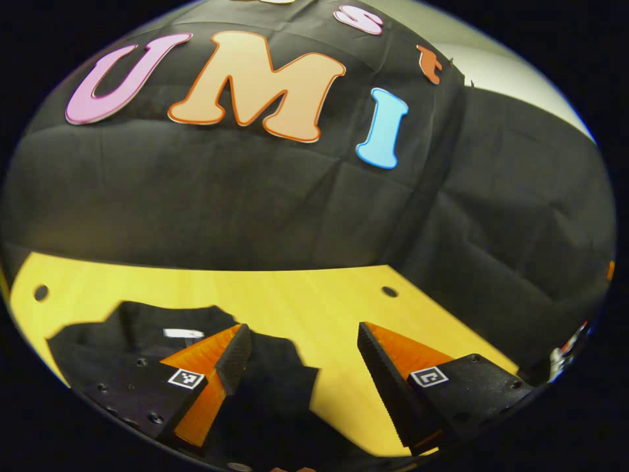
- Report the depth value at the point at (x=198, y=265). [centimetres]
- 42.8 cm
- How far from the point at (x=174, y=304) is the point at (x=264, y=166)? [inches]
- 14.0 in
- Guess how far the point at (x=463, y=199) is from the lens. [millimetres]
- 676 mm
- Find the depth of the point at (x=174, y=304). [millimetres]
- 280 mm
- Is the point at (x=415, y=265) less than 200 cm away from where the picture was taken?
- yes
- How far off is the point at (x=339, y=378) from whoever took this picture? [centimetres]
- 22.8 cm
